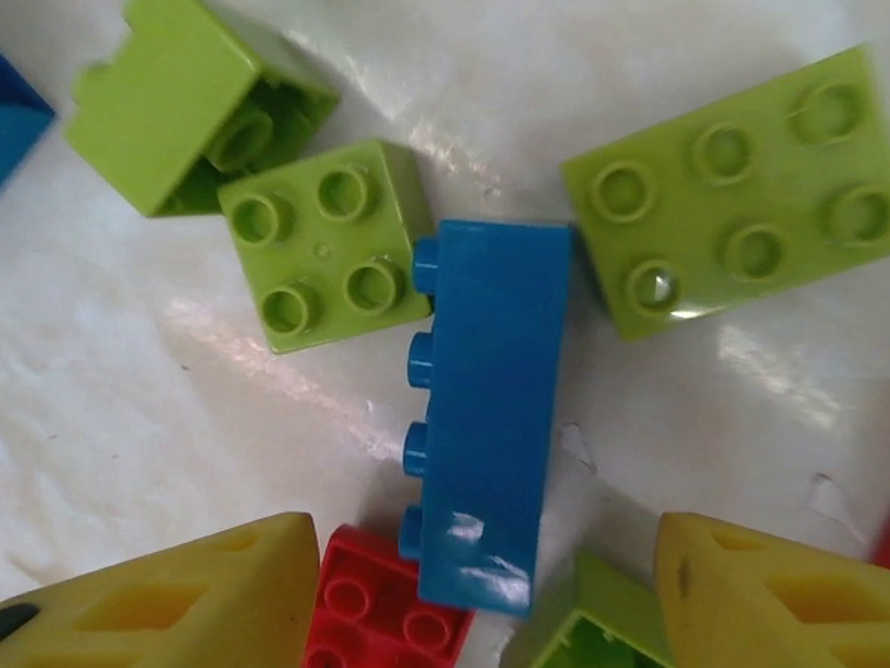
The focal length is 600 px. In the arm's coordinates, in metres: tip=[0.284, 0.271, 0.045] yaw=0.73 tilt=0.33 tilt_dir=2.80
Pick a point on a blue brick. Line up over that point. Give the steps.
Blue brick: at (492, 388)
Going straight down, the gripper lands at: (489, 534)
Offset right in the image ≈ 0.000 m
Offset up in the image ≈ 0.024 m
Image right, in the arm's axes = (cos(yaw), sin(yaw)) = (cos(0.73), sin(0.73)) = (0.745, 0.667)
Image up, in the arm's axes = (-sin(yaw), cos(yaw)) = (-0.667, 0.745)
Move = offset right · image right + offset up · image up = 0.000 · (0.745, 0.667) + 0.024 · (-0.667, 0.745) = (-0.016, 0.018) m
Goal = tip + move = (0.284, 0.271) + (-0.016, 0.018) = (0.268, 0.289) m
Length of the move = √((-0.016)² + 0.018²) = 0.024 m
Already lined up (within 0.02 m)? 0.024 ≥ 0.02, so no
